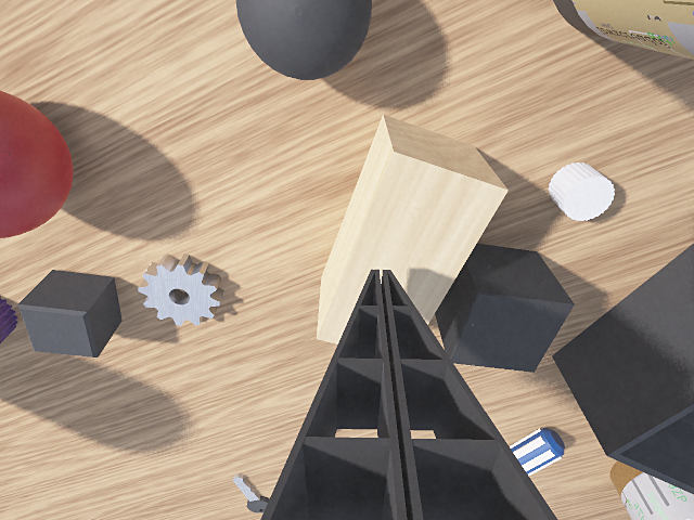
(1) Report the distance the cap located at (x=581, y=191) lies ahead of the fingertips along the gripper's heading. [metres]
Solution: 0.042
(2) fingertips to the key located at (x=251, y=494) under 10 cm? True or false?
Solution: false
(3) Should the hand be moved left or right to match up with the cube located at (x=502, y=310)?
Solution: right
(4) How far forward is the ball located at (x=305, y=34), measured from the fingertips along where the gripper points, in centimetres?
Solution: 1.7
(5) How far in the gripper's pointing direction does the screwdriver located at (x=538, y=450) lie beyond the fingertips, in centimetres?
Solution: 4.0
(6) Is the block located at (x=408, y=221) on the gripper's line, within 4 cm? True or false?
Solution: true
